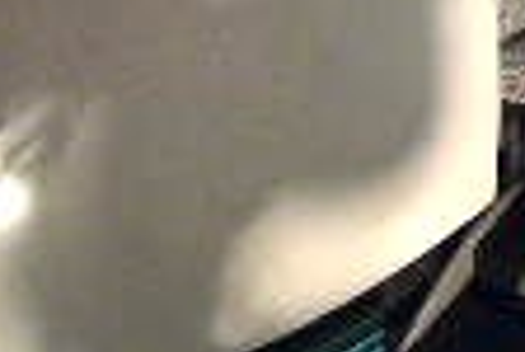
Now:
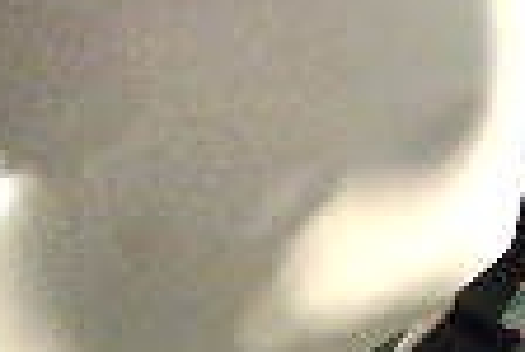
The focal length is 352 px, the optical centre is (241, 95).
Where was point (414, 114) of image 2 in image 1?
[343, 60]
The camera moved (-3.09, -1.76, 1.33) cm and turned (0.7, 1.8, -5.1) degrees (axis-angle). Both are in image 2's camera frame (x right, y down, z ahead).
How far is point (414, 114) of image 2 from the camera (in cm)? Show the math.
In image 1: (343, 60)
Lens distortion: too large to triangulate
Depth by eye ~ 13.6 cm
